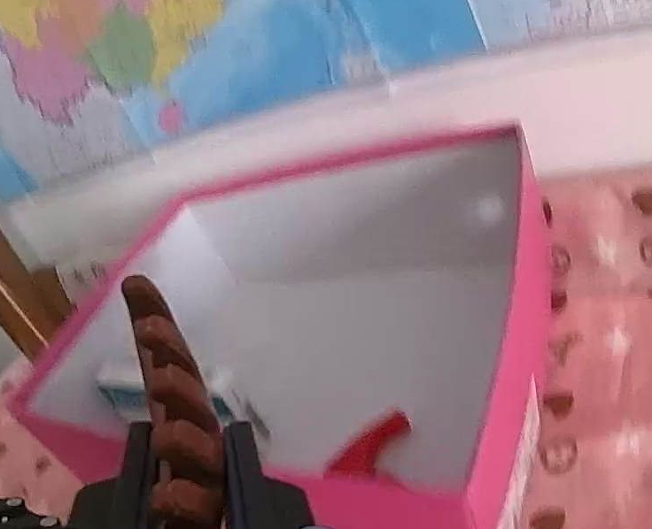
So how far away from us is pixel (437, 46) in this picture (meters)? approximately 0.340 m
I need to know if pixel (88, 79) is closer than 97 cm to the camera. yes
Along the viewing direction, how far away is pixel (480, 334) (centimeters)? approximately 34.1 cm
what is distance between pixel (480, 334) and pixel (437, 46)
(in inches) approximately 7.4 in
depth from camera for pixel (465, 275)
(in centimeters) approximately 39.1 cm
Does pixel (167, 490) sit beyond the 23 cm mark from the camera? no
